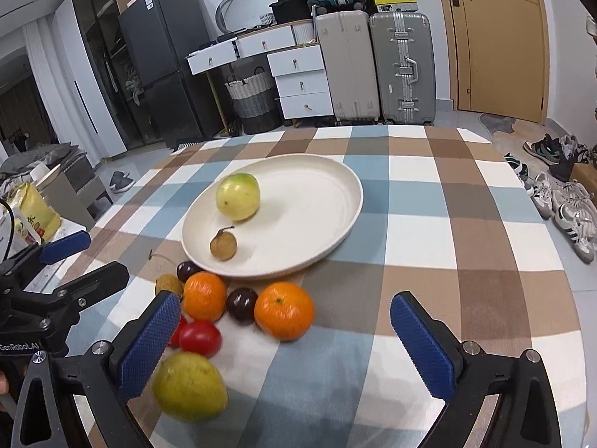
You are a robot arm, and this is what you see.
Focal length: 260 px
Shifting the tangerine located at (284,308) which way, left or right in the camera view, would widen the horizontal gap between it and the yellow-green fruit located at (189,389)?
right

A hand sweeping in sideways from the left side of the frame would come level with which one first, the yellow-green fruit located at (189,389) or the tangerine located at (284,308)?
the yellow-green fruit

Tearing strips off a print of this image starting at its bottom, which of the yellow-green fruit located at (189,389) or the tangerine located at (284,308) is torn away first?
the yellow-green fruit

